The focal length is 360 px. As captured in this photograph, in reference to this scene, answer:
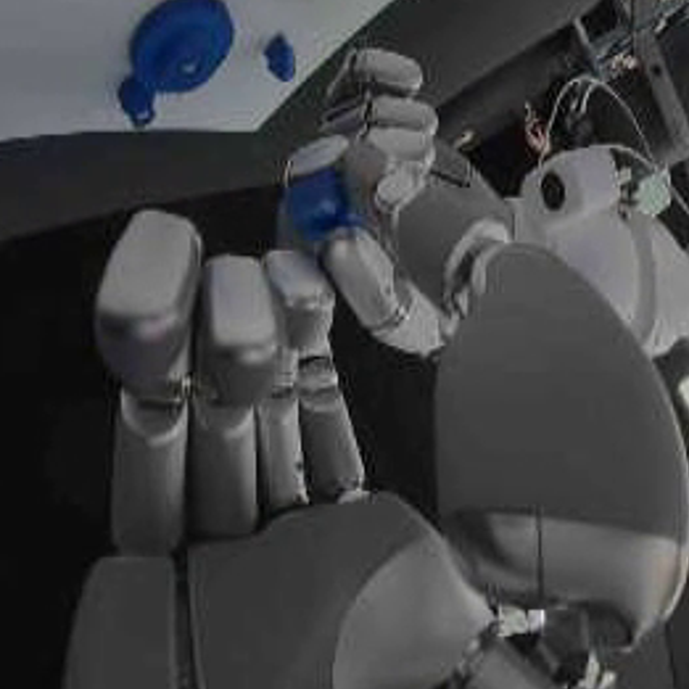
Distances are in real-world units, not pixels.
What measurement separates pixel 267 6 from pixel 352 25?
9.6 cm

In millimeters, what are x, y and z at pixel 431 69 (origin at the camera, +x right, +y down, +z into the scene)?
(125, -318, 442)

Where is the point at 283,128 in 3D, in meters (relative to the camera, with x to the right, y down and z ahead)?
(-0.075, -0.205, 0.388)

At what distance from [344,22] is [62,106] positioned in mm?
213

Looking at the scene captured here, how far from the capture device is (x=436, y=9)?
28.7 cm

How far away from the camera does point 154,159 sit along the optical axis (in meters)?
0.283

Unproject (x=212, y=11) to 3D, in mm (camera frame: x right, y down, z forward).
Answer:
(-74, -139, 148)

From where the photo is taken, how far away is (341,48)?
0.278 m

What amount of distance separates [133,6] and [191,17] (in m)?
0.031

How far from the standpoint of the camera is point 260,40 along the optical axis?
0.209m

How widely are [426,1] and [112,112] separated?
282 mm

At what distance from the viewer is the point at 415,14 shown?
0.281m

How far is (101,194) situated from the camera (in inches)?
10.77

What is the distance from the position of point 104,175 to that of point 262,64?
155 millimetres

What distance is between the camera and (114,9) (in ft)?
0.390

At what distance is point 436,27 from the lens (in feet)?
1.069

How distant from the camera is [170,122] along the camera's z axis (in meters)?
0.239

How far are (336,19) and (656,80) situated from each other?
1.299 meters
